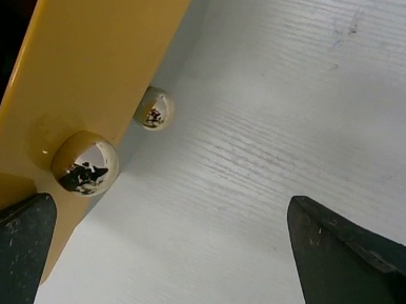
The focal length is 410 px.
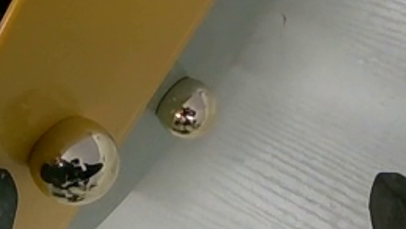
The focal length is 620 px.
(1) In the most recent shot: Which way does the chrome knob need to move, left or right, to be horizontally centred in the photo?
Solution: Right
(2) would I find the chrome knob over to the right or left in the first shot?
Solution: Left
